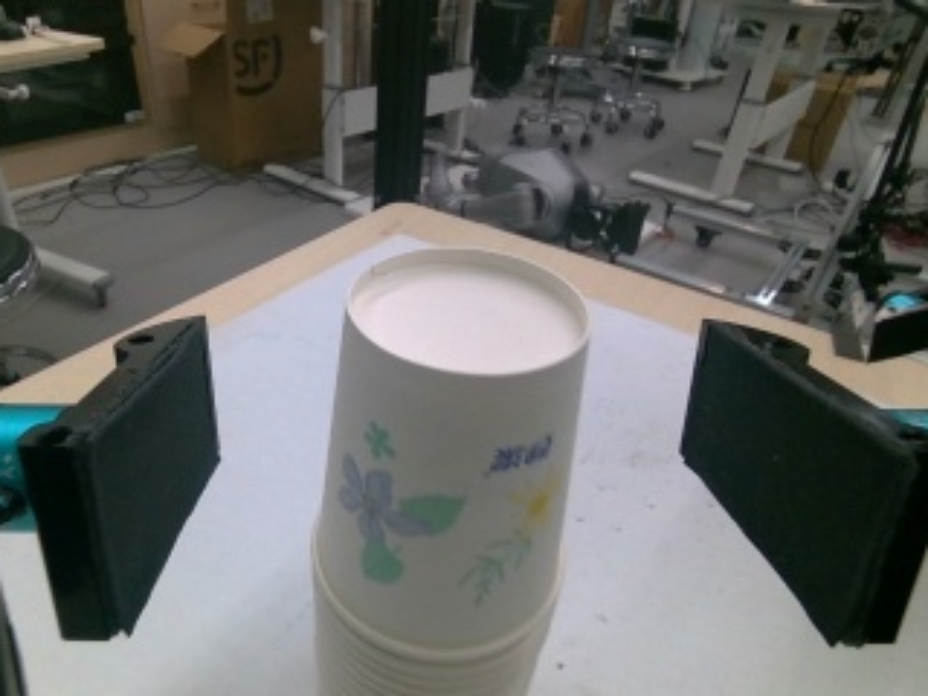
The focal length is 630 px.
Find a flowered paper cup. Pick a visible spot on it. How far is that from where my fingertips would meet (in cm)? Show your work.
Where the fingertips would meet: at (448, 388), depth ≈ 11.4 cm
Flowered paper cup: at (465, 326), depth ≈ 14.0 cm
Forward = object depth - fingertip depth = 14.0 - 11.4 = 2.6 cm
Right of the fingertips ≈ 0.6 cm
Down from the fingertips ≈ -1.2 cm
Total distance = √(forward² + right² + down²) = √(2.6² + 0.6² + (-1.2)²) = 2.9 cm
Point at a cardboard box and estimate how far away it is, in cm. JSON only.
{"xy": [247, 50], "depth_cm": 229.0}
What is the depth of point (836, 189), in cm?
266.7
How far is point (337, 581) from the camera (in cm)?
16.4
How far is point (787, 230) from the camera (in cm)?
227.4
